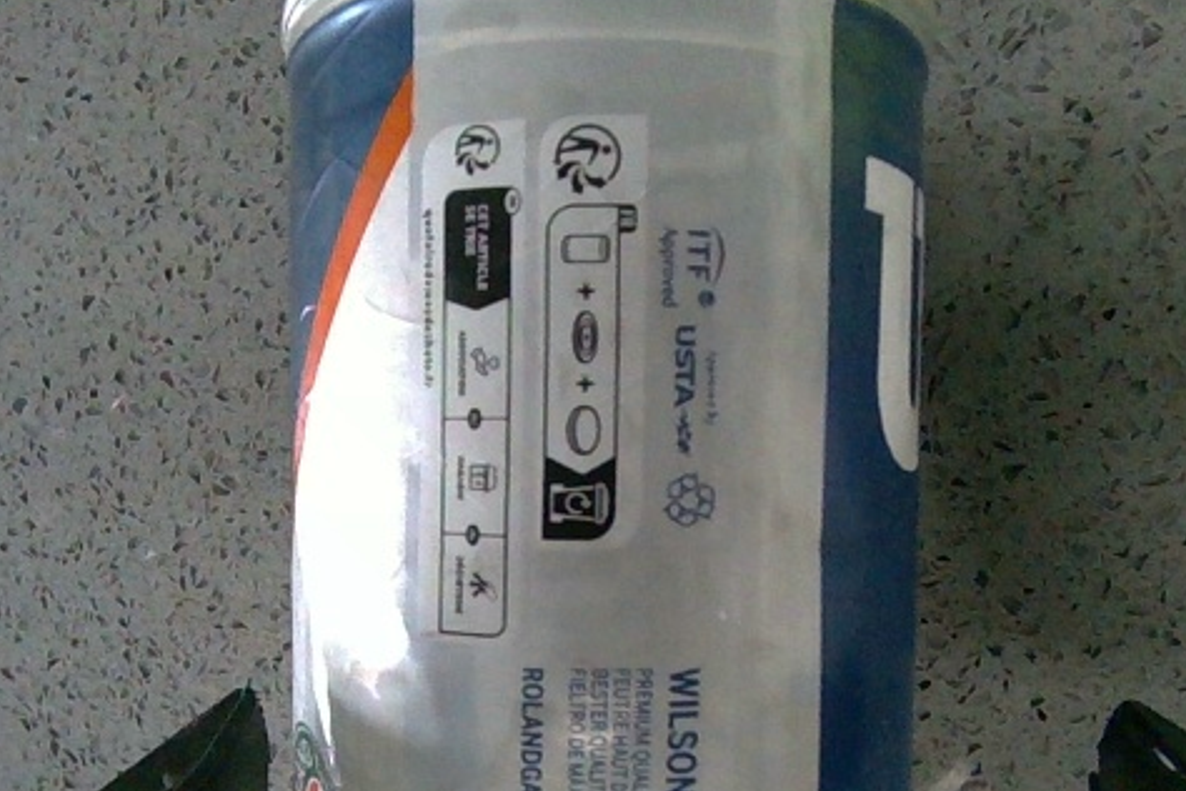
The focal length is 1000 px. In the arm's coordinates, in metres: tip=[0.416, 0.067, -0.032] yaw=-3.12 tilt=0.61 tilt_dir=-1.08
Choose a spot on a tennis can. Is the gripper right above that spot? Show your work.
Tennis can: pixel (606, 514)
Spot straight below the gripper: (659, 723)
Error right in the image ≈ -0.001 m
Error up in the image ≈ 0.021 m
Image right, in the arm's axes = (cos(yaw), sin(yaw)) = (cos(-3.12), sin(-3.12)) = (-1.000, -0.022)
Image up, in the arm's axes = (-sin(yaw), cos(yaw)) = (0.022, -1.000)
Move = error right × image right + error up × image up = -0.001 × (-1.000, -0.022) + 0.021 × (0.022, -1.000) = (0.001, -0.021) m
Target = tip + move = (0.416, 0.067) + (0.001, -0.021) = (0.417, 0.046) m
Length of the move = √(0.001² + (-0.021)²) = 0.021 m
Lined up (within 0.02 m)? 0.021 ≥ 0.02, so no
